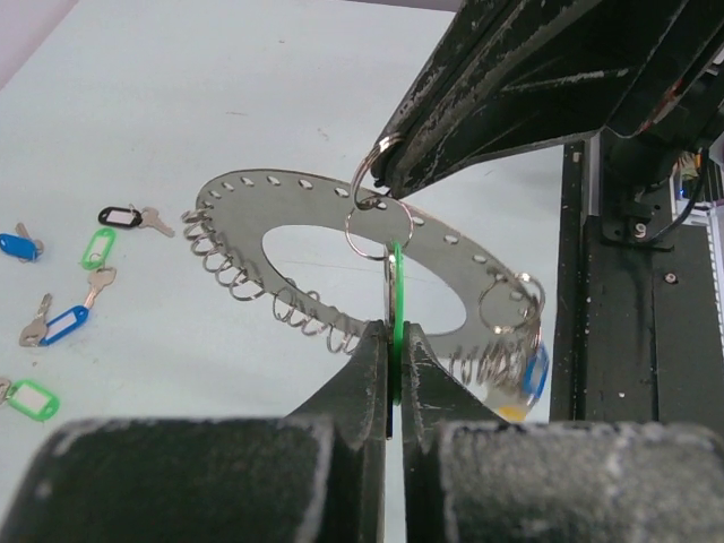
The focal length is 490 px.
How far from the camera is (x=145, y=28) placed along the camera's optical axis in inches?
27.40

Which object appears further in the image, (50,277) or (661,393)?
(50,277)

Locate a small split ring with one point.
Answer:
(378, 226)

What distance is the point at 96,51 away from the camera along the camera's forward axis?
2.223 ft

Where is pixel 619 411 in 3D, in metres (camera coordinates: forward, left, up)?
(0.386, -0.214, -0.116)

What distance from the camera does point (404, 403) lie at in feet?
0.285

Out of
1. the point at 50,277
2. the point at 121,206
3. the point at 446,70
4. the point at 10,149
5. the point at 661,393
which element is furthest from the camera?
the point at 10,149

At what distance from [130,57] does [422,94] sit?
2.214ft

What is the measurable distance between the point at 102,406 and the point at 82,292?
0.123 metres

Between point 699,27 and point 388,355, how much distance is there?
0.116 metres

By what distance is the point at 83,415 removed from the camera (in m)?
0.431

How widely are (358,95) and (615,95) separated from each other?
0.493m

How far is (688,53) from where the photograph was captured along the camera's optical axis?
12.4 cm

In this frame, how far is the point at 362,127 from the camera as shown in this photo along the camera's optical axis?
572mm

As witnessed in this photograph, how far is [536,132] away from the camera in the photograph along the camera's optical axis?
0.146m

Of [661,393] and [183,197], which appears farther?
[183,197]

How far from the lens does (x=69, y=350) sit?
462mm

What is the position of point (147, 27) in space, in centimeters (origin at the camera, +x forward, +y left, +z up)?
(69.6, 29.4, 33.7)

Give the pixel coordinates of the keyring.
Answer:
(248,205)
